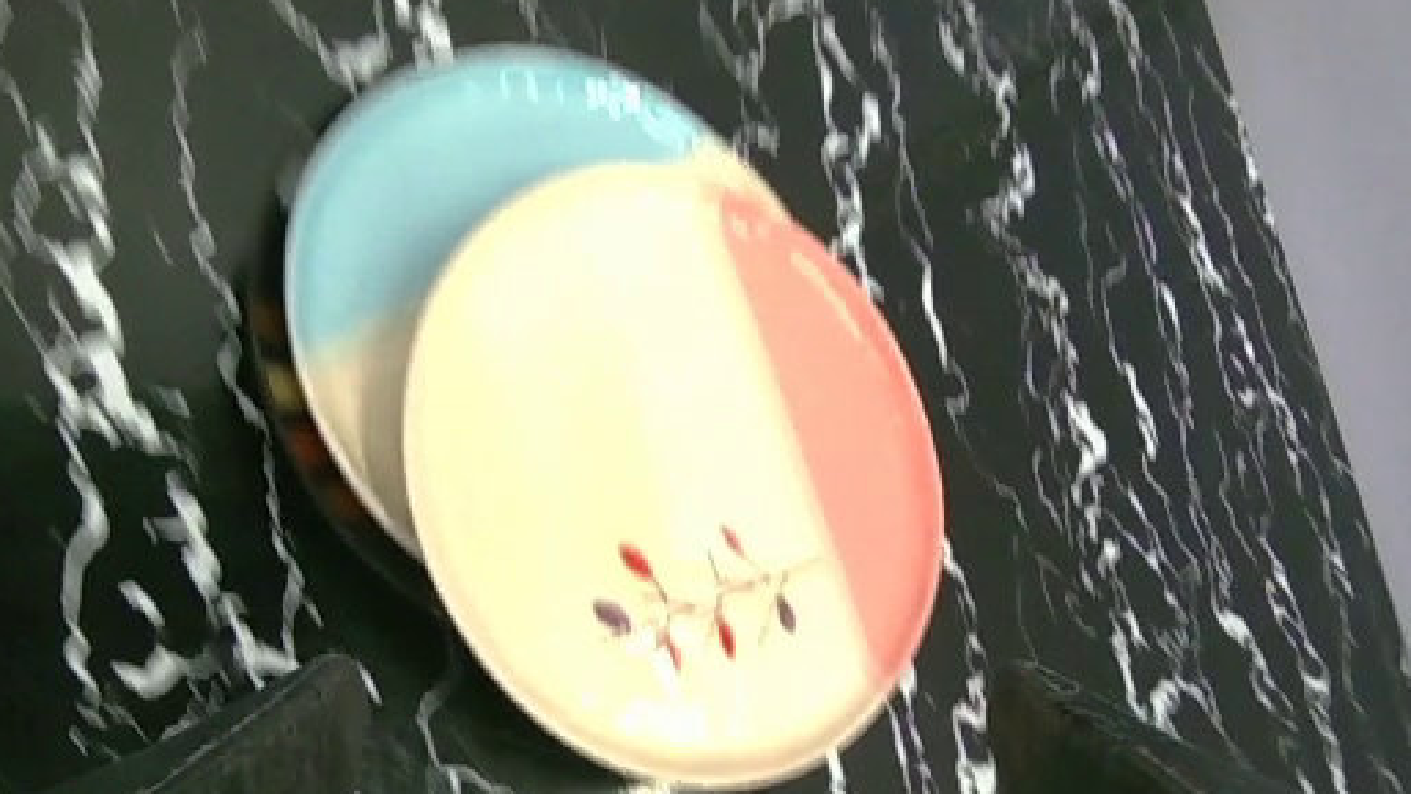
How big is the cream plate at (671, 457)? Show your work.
Real size ≈ 20.7 cm
Edges: (530, 194), (814, 761)
Size in pixels = √((814 - 530)² + (761 - 194)²) = 634 px
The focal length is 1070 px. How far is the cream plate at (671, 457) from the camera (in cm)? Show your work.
Distance from the camera = focal length · real size / size in pixels = 1070 · 20.7 / 634 = 34.9 cm
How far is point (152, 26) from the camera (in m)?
0.346
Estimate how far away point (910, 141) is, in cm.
53.1
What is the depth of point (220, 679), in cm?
31.4
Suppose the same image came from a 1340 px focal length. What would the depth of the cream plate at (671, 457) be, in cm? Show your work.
Distance from the camera = focal length · real size / size in pixels = 1340 · 20.7 / 634 = 43.8 cm
